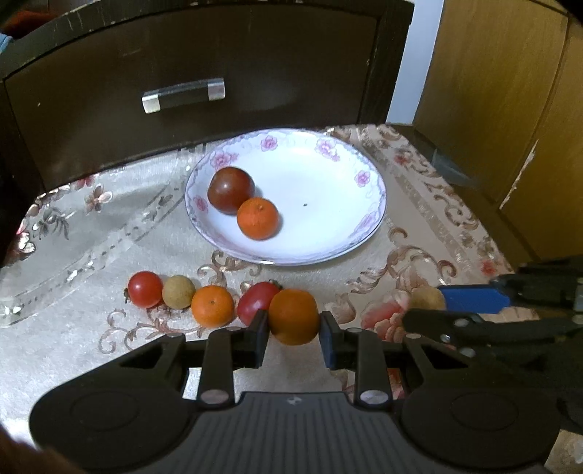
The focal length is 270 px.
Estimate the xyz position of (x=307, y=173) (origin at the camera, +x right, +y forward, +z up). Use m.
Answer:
(0.015, 0.276, 0.084)

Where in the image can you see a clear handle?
(183, 95)

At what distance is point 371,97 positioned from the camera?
1.008 ft

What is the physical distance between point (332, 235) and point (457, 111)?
713 mm

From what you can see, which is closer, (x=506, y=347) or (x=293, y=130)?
(x=506, y=347)

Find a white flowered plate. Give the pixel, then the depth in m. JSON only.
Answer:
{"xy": [328, 233], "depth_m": 0.230}

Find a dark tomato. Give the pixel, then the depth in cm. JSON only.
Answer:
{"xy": [230, 190], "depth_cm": 21.5}

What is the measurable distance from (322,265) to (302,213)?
53mm

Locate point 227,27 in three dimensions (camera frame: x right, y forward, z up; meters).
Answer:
(-0.067, 0.196, 0.225)

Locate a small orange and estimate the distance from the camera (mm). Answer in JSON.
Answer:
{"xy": [257, 218], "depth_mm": 207}

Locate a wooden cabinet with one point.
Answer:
(503, 91)

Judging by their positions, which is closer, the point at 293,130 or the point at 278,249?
the point at 278,249

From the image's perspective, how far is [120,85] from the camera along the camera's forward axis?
200 mm

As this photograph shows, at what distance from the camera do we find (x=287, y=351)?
179mm

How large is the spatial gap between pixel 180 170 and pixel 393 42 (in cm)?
30.5

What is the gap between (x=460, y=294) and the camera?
152 mm

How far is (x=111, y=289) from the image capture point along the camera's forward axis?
193mm

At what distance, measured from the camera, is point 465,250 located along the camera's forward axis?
0.23m

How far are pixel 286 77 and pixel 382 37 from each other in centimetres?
13.3

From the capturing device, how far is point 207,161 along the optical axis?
9.80 inches

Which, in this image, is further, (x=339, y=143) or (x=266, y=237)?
(x=339, y=143)

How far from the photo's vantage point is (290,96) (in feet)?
0.93
